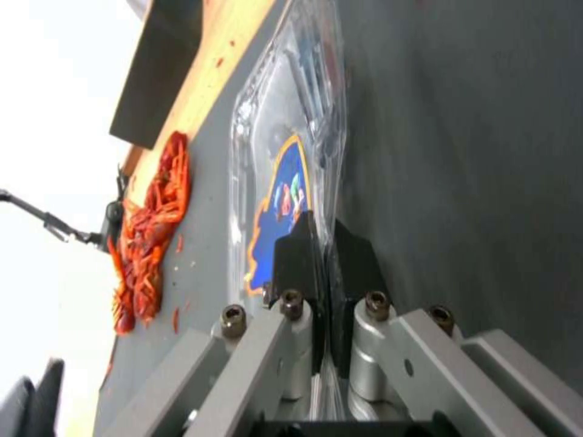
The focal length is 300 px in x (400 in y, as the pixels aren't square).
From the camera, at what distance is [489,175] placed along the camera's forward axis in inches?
4.52

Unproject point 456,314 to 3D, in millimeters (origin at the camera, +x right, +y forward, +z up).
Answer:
(64, 114, -27)

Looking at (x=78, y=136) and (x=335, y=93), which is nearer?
(x=335, y=93)

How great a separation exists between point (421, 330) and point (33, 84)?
30.25 inches

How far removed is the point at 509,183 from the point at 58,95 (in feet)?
2.494

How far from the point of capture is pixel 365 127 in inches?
6.66

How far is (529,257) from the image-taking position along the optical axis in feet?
0.330

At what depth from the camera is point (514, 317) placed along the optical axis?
101mm

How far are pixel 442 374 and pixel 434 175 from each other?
0.085 metres

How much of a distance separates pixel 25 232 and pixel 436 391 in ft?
3.851

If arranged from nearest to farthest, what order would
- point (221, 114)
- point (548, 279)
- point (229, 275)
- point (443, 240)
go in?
1. point (548, 279)
2. point (443, 240)
3. point (229, 275)
4. point (221, 114)

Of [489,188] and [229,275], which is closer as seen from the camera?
[489,188]

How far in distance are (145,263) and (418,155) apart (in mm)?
349

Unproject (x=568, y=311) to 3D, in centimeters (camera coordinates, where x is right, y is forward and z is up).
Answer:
(8.6, 9.1, -2.1)

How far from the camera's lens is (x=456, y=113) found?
0.130 meters

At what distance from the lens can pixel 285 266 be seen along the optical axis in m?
0.110

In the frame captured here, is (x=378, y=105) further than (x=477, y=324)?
Yes

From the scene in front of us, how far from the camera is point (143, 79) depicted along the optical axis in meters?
0.482

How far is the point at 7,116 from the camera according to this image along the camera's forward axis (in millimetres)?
616

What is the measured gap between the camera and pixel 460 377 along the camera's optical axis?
2.47 inches

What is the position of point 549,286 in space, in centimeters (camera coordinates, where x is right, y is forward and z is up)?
(8.4, 9.5, -1.6)

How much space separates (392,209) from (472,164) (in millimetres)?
38

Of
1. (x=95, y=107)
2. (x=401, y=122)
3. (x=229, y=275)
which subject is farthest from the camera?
(x=95, y=107)
